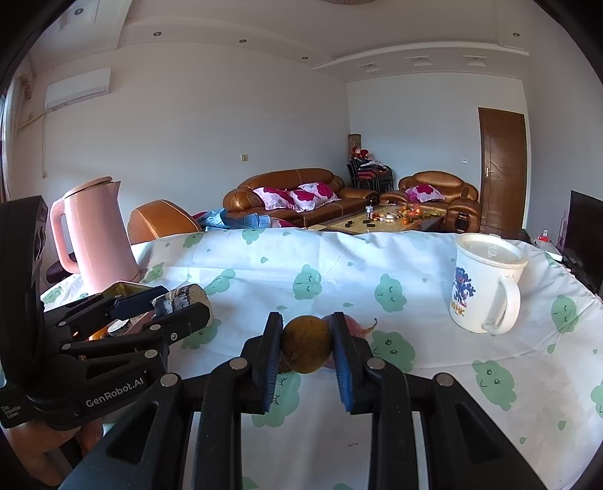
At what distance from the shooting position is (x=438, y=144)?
3120 mm

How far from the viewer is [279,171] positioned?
3006mm

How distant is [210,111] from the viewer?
2.230 m

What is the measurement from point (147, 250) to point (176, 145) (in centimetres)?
231.9

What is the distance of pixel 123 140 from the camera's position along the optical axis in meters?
1.612

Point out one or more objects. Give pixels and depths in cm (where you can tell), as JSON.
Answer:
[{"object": "pink kettle", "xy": [96, 234]}, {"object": "round yellow-brown fruit", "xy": [306, 349], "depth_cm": 10.3}, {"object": "lidded mug", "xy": [482, 283], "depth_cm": 18.5}]

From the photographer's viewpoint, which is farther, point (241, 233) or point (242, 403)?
point (241, 233)

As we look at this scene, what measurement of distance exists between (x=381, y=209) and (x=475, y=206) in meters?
1.618

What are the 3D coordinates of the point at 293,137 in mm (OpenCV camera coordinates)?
(-169, -1879, 3218)

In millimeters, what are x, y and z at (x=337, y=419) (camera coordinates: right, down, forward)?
(26, 124, 147)

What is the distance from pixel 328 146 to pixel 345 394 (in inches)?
168.17

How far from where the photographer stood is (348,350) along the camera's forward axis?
0.086m

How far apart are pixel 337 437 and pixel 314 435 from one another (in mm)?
18

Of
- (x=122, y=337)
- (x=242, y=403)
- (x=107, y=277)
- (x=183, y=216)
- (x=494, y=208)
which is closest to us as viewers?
(x=242, y=403)

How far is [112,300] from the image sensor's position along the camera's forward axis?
0.451ft

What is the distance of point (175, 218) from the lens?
4.057 feet

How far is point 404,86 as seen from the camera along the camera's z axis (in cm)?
306.2

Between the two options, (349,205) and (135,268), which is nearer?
(135,268)
